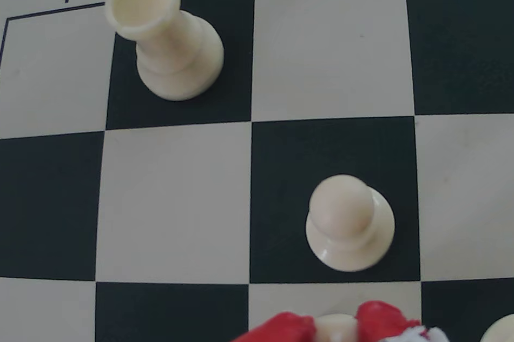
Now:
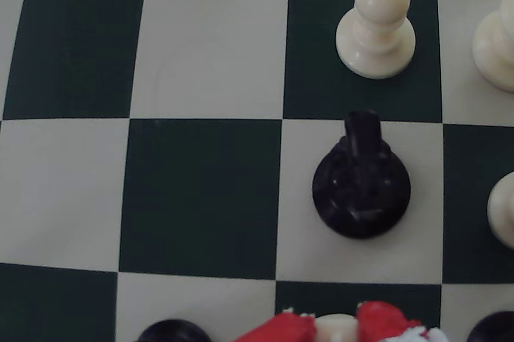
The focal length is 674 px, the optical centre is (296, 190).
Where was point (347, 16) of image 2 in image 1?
[491, 336]
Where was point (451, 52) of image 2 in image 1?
out of view
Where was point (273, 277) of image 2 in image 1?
out of view
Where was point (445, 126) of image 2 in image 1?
out of view
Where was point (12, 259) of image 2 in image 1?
out of view
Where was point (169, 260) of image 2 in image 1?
out of view
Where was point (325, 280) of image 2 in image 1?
out of view
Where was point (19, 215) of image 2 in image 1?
out of view
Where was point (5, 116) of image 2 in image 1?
out of view
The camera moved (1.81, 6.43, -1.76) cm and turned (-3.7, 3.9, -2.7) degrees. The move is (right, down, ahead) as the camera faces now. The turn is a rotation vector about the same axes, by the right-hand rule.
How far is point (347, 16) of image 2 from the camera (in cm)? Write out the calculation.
Same point in image 1: (491, 336)
Lens distortion: too large to triangulate
Depth ~ 15.2 cm
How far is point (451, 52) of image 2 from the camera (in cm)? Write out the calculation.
Same point in image 1: out of view, so can't triangulate
Depth ~ 15.4 cm
